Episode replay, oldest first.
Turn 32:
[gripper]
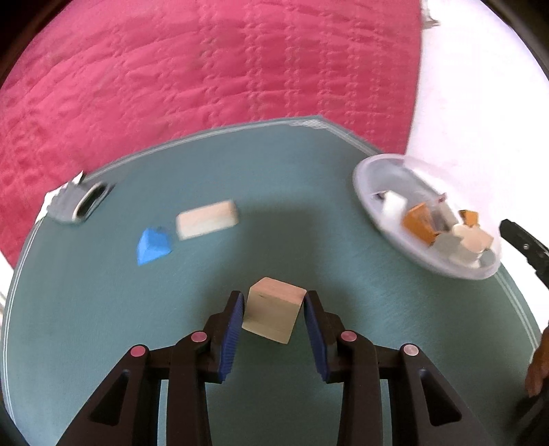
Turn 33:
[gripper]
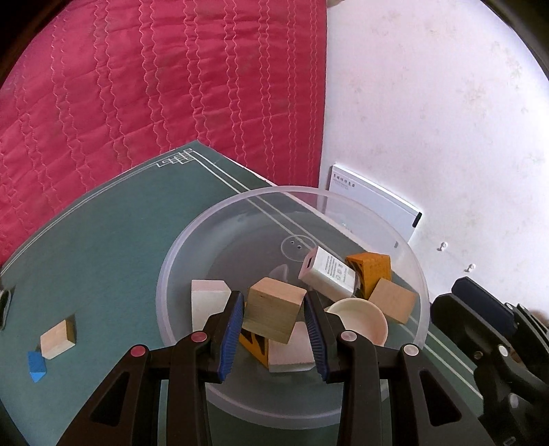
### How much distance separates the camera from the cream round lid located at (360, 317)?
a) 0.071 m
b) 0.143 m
b)

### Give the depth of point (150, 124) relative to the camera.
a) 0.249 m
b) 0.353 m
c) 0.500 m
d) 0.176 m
b)

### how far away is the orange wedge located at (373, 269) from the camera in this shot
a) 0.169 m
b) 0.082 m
a)

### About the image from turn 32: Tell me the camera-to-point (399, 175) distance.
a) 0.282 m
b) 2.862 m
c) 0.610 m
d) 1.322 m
a)

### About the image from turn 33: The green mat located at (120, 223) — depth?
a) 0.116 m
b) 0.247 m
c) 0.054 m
b)

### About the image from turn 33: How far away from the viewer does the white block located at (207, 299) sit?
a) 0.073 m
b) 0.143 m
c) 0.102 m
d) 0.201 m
b)

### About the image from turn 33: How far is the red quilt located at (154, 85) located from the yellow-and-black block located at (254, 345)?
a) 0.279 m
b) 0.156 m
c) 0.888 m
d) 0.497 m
d)

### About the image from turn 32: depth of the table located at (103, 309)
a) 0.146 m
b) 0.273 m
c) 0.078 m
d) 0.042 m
a)

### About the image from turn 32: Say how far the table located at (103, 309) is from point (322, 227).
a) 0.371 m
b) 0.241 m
b)

